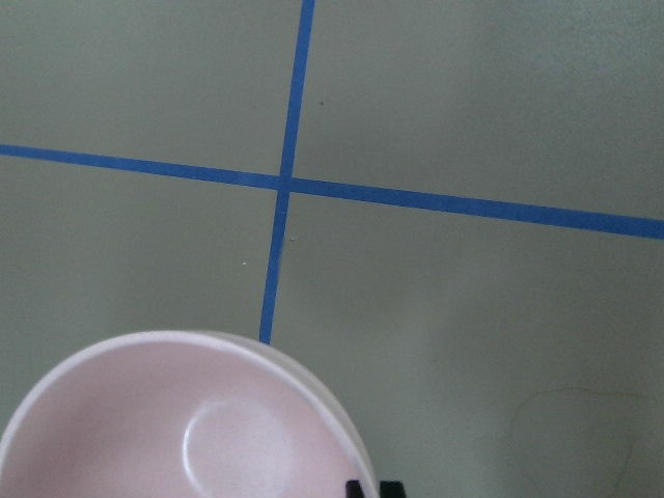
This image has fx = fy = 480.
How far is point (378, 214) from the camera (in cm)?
31.7
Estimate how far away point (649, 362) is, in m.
0.259
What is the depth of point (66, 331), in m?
0.434
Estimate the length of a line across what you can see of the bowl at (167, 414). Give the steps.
True size ≈ 12.5 cm
Edge pixels: (14, 414), (347, 414)
Size in pixels = 347 - 14 = 333 px
